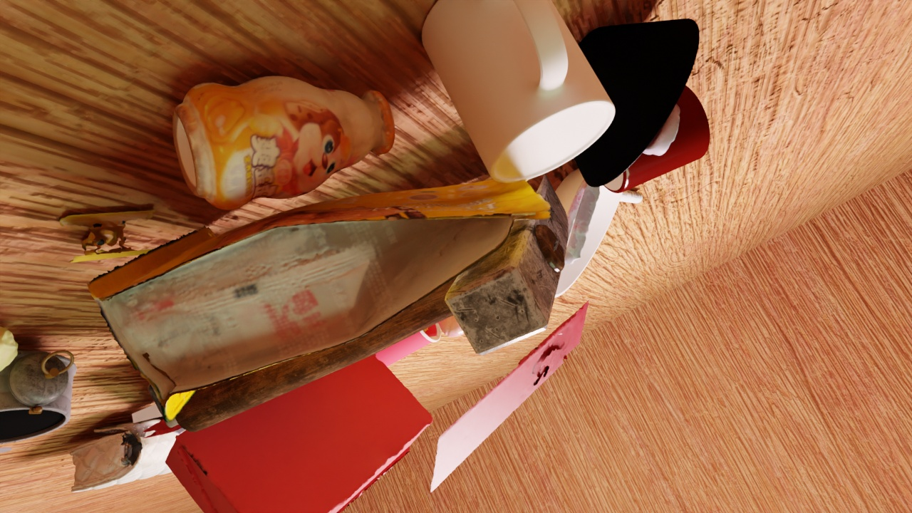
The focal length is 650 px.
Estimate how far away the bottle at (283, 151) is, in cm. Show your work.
Endpoints: (175, 151), (394, 127)
True size ≈ 11.5 cm
Size in pixels = √((394 - 175)² + (151 - 127)²) = 220 px
Depth = focal length × true size / size in pixels = 650 × 11.5 / 220 = 34.0 cm
